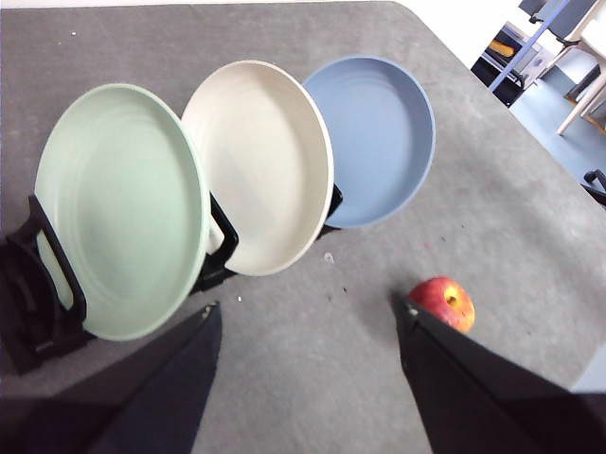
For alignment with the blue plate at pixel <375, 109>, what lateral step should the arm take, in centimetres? Right by 7.7 centimetres
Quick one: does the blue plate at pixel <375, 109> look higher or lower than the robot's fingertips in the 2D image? Higher
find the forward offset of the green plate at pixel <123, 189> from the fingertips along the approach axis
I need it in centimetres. Roughly 24.4 centimetres
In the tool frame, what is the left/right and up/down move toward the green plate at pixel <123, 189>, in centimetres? Left by 16.0 centimetres; down by 2.8 centimetres
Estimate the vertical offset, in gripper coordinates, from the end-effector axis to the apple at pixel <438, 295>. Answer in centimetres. Down by 16.5 centimetres
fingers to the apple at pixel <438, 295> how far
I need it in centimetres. Roughly 37.3 centimetres
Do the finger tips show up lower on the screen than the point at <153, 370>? No
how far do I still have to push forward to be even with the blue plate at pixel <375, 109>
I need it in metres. Roughly 0.408 metres
